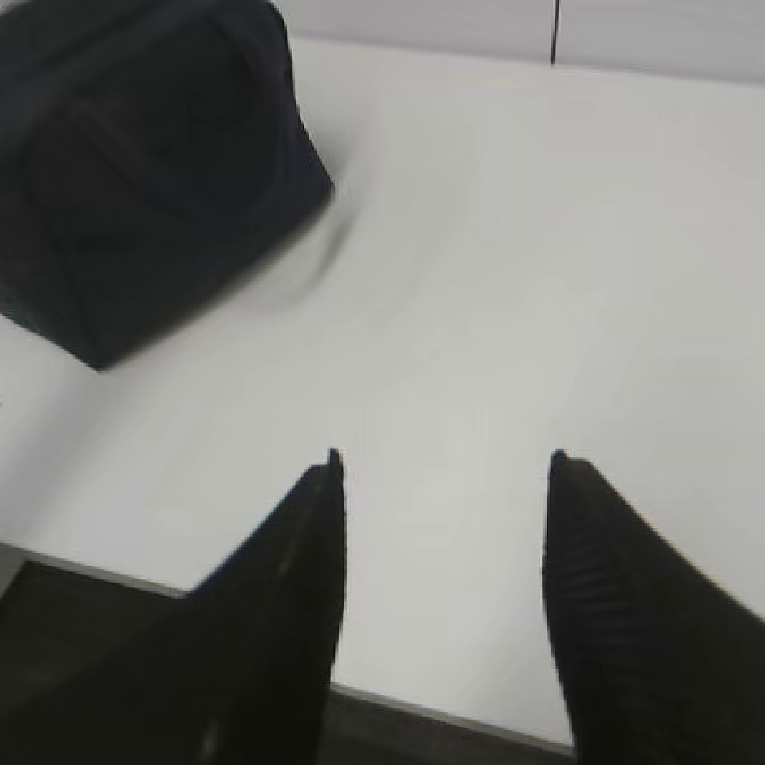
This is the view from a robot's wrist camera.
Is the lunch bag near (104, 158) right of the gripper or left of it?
Compared with the jaws, the lunch bag near (104, 158) is off to the left.
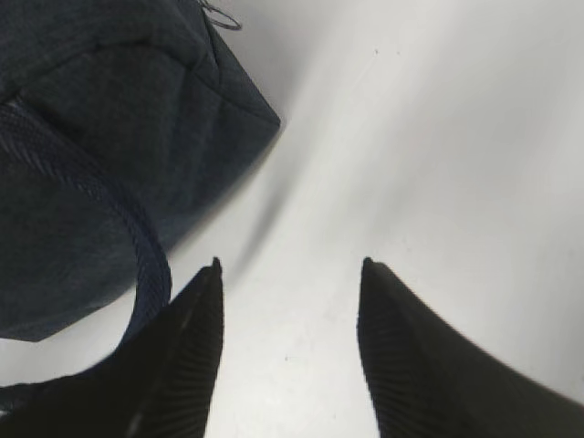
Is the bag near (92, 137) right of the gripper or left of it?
Compared with the jaws, the bag near (92, 137) is off to the left.
